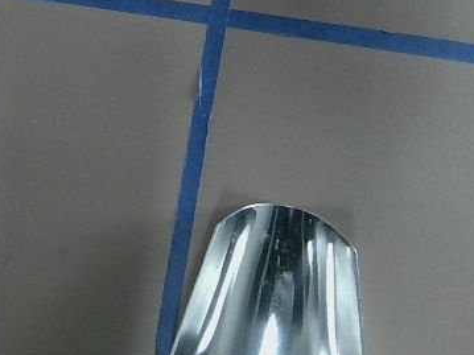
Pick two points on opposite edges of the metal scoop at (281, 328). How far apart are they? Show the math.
Actual span ≈ 9.1 cm
Edge pixels: (180, 328), (361, 328)
Span in the image = 361 - 180 = 181 px
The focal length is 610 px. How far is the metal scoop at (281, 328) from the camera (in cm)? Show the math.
Depth = focal length · actual span / span in the image = 610 · 9.1 / 181 = 30.7 cm
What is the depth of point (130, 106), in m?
0.330
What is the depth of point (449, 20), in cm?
31.9
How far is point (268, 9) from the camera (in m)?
0.325
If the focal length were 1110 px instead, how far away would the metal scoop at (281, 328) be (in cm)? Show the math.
Depth = focal length · actual span / span in the image = 1110 · 9.1 / 181 = 55.8 cm
